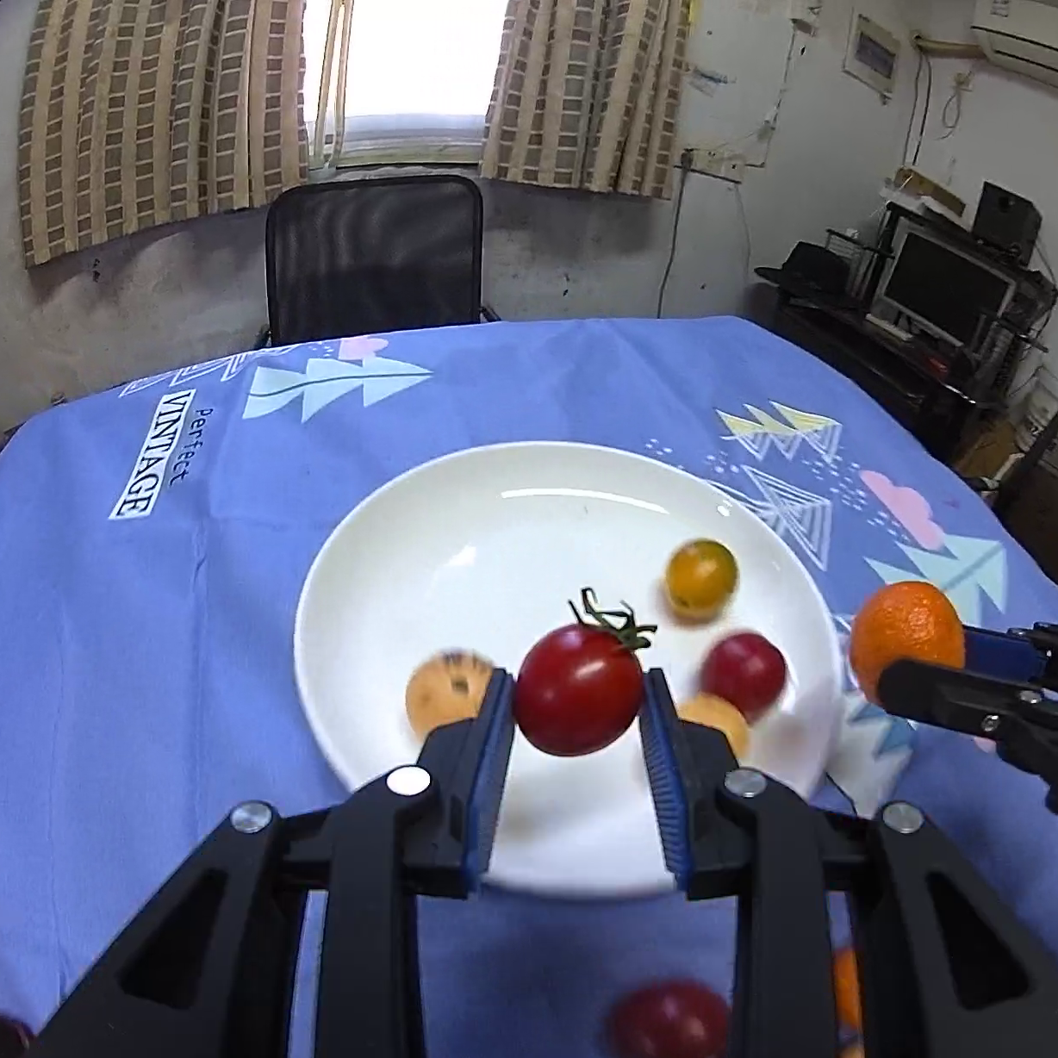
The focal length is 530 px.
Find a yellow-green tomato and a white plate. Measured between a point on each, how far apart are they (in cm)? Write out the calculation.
Yellow-green tomato: pixel (700, 578), depth ~ 25.7 cm
White plate: pixel (489, 535), depth ~ 29.6 cm
Gap in the image plane ~ 11.2 cm
Depth gap = 29.6 - 25.7 = 3.9 cm
Total distance = sqrt(gap in the image plane**2 + depth gap**2) = sqrt(11.2**2 + 3.9**2) = 11.9 cm
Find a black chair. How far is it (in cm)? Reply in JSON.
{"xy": [375, 255], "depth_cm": 84.7}
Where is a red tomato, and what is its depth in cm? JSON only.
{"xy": [575, 690], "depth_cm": 10.7}
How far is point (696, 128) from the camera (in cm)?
106.1
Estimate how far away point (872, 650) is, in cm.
14.7
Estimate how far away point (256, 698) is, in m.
0.20
